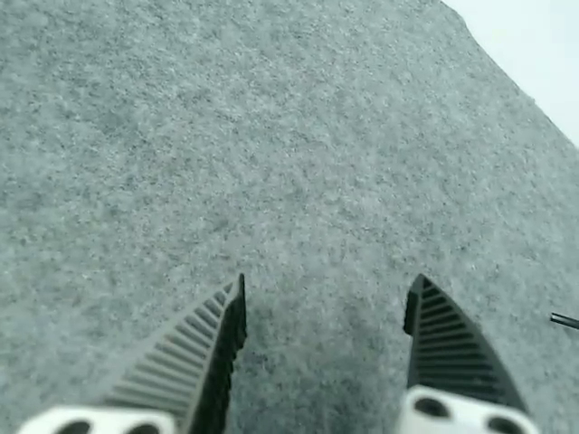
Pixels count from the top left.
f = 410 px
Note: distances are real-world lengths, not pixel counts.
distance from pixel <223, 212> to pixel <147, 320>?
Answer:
0.060 m.
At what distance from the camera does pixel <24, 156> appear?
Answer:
0.166 m.
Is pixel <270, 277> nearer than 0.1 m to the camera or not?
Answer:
No.
